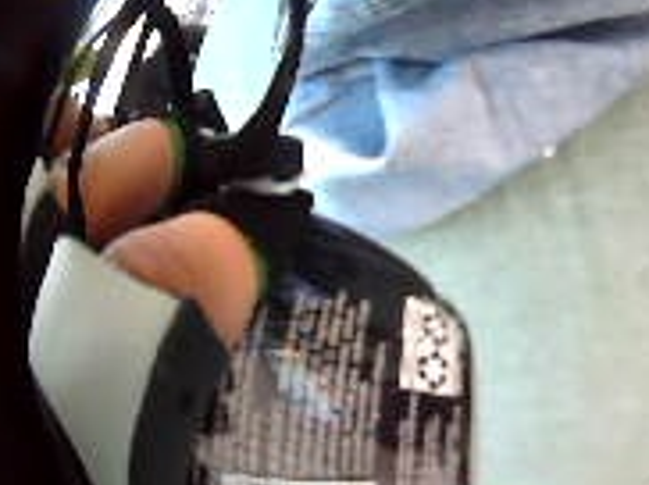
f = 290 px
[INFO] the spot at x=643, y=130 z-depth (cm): 7.1
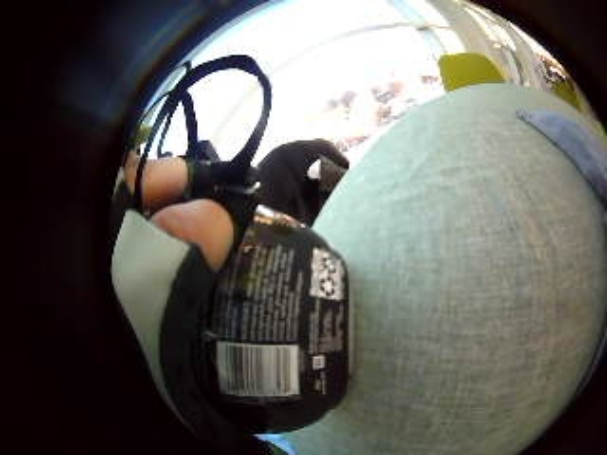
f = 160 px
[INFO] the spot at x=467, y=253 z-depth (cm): 6.7
